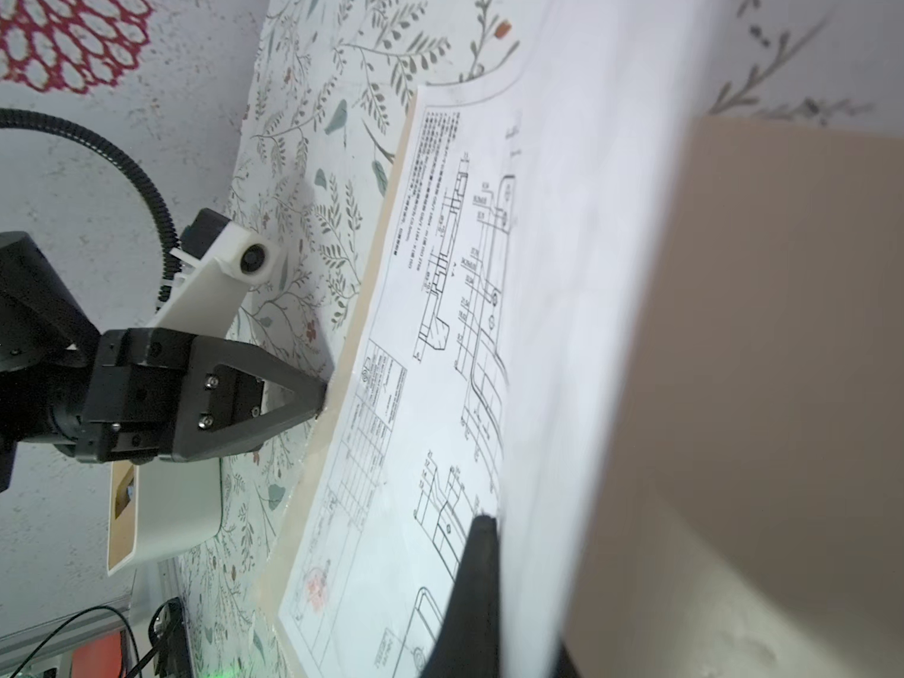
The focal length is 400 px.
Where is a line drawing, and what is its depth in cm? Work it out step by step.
Position in the image: (434, 328)
Endpoints: (430, 346), (458, 166)
Size in the image = sqrt((458 - 430)^2 + (346 - 166)^2) = 182 px
Actual size ≈ 7.7 cm
Depth = focal length * actual size / size in the image = 400 * 7.7 / 182 = 16.9 cm
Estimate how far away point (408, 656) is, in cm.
17.2
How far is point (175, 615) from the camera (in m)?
0.421
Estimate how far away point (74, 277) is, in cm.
43.9
